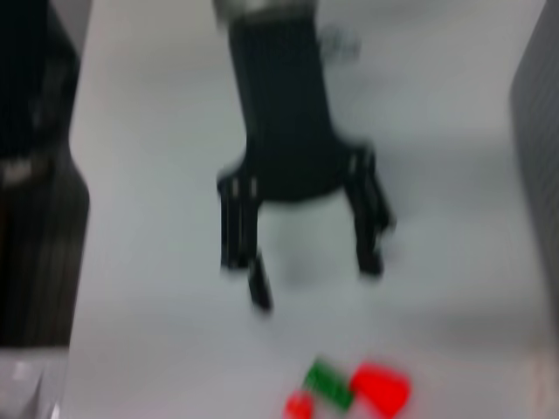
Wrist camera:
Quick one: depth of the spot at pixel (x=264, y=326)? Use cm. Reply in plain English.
The spot at pixel (x=264, y=326) has a depth from the camera of 35.4 centimeters.
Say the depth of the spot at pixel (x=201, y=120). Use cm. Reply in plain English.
The camera sees the spot at pixel (x=201, y=120) at a depth of 42.9 centimeters.
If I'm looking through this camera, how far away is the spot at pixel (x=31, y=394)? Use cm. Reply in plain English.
The range from the camera to the spot at pixel (x=31, y=394) is 78.2 centimeters.
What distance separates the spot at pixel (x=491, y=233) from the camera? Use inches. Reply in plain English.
The depth of the spot at pixel (x=491, y=233) is 14.7 inches.
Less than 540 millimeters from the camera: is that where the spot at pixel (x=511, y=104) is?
yes
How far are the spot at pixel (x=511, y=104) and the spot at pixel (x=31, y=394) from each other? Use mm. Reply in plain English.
As the crow flies, the spot at pixel (x=511, y=104) to the spot at pixel (x=31, y=394) is 746 millimeters.
